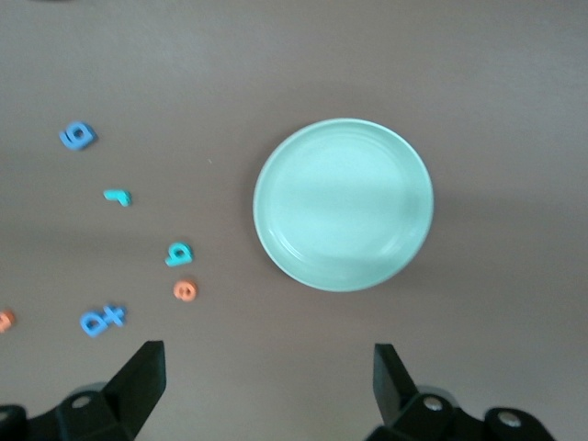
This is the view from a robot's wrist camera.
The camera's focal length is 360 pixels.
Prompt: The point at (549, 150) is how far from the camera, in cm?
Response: ~40.3 centimetres

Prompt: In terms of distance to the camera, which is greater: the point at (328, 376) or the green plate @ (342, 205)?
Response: the point at (328, 376)

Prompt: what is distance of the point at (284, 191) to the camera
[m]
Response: ~0.407 metres

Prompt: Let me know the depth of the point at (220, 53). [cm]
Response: ~37.1 centimetres

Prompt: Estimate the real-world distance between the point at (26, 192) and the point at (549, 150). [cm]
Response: ~60.9 centimetres

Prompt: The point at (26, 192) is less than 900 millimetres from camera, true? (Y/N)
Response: Y

